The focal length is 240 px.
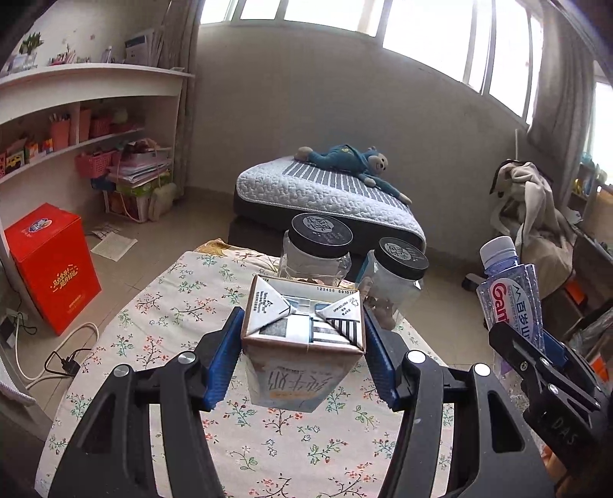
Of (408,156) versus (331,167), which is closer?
(331,167)

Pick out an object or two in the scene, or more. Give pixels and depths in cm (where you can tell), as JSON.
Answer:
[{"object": "blue plush monkey", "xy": [345, 161], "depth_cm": 85.2}, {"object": "floral tablecloth", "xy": [161, 330], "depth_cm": 31.1}, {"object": "milk carton", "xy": [303, 345], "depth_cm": 8.2}, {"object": "bottle", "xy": [510, 291]}, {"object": "red box", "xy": [50, 264]}]

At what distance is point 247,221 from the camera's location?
705mm

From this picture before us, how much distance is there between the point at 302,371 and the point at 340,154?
88.1 centimetres

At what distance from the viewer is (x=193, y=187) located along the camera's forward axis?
4.103 feet

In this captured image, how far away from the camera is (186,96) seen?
3.026 ft

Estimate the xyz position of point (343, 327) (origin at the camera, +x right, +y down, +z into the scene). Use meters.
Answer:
(0.017, 0.029, 0.090)

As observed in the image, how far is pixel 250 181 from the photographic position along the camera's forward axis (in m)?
0.648

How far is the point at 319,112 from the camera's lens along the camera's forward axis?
99.9 centimetres

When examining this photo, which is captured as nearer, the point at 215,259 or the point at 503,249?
the point at 503,249

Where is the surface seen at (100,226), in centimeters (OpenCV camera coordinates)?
(-103.3, -13.8, 87.8)

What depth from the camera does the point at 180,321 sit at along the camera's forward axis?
13.13 inches

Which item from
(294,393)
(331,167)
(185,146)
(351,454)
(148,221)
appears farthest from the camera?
(185,146)

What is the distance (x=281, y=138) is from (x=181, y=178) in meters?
0.598

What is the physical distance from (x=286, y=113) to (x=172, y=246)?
821mm

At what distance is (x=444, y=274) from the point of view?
1216 mm

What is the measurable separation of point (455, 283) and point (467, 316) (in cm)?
27.7

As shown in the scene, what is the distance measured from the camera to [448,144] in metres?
0.970
